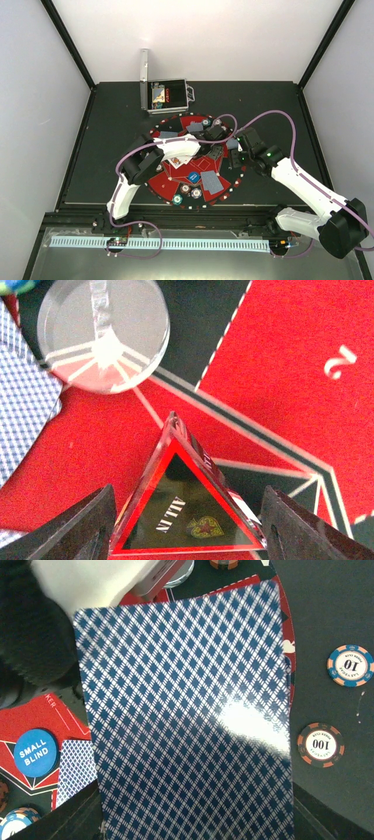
Looking at this photo, what's the depth of the surface at [300, 828]? Answer in centimeters.
6.3
camera to the blue SMALL BLIND disc seen at [35, 752] distance pls
Answer in centimeters.
23.1
Depth of the blue-diamond-backed playing card seen at [187, 717] from the viewer? Answer in centimeters.
6.8
Which is farther away in this picture, the surface at [193, 719] or the surface at [325, 680]?
surface at [325, 680]
Depth of the surface at [254, 690] from the viewer? Answer in centimeters.
6.5
